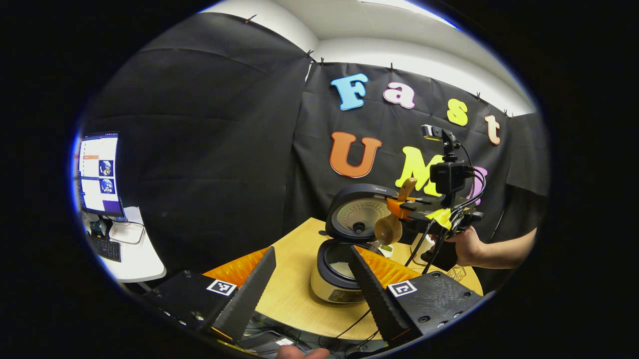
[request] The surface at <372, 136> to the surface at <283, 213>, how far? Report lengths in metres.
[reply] 0.84 meters
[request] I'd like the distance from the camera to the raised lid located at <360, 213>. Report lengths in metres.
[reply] 0.43 meters
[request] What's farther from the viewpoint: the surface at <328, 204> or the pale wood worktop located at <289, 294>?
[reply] the surface at <328, 204>
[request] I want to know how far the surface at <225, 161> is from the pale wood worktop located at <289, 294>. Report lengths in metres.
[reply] 0.67 meters
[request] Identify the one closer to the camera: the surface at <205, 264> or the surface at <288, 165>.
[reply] the surface at <205, 264>
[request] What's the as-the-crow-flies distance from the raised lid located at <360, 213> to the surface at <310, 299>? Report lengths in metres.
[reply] 0.33 meters
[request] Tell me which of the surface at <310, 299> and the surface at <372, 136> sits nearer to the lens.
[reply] the surface at <310, 299>
